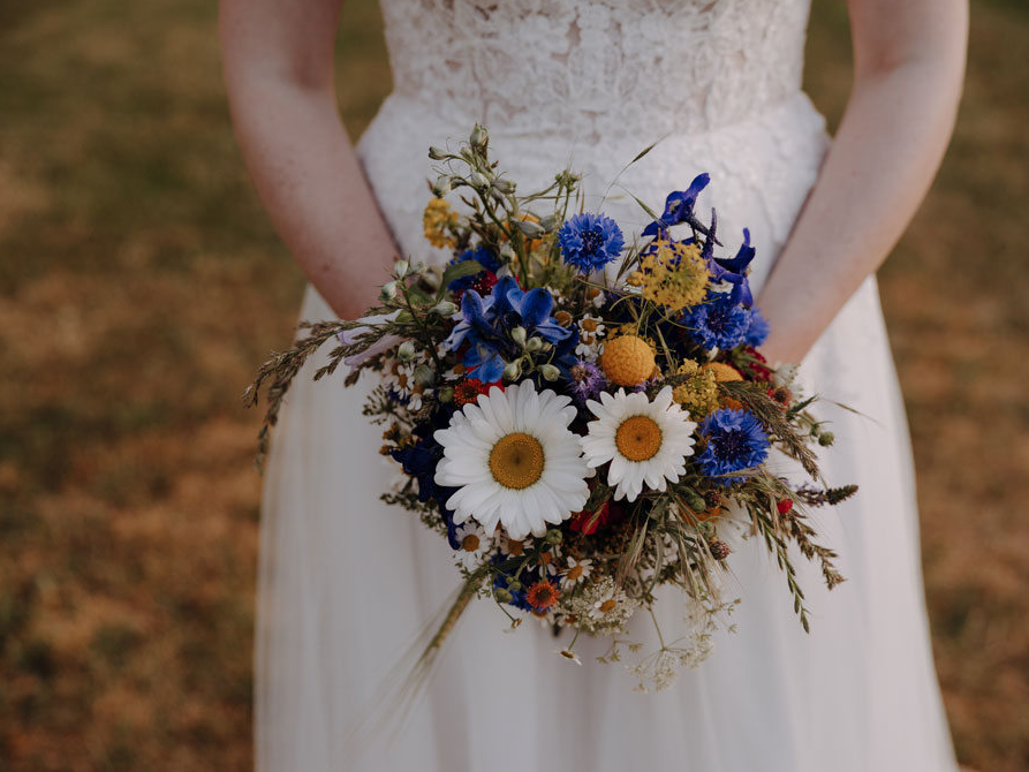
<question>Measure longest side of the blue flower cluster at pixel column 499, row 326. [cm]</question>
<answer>Somewhere around 6.7 centimeters.</answer>
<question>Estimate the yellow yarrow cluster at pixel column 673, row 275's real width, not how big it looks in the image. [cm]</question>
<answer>The yellow yarrow cluster at pixel column 673, row 275: about 4.8 centimeters.</answer>
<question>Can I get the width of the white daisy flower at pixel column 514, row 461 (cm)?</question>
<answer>Probably around 9.1 centimeters.</answer>
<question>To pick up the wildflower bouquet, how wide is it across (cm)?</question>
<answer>32.5 centimeters wide.</answer>
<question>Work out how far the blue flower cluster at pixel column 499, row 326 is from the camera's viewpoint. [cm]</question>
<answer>That's 82.2 centimeters.</answer>
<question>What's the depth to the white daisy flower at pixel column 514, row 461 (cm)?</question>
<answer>About 82.5 centimeters from the camera.</answer>
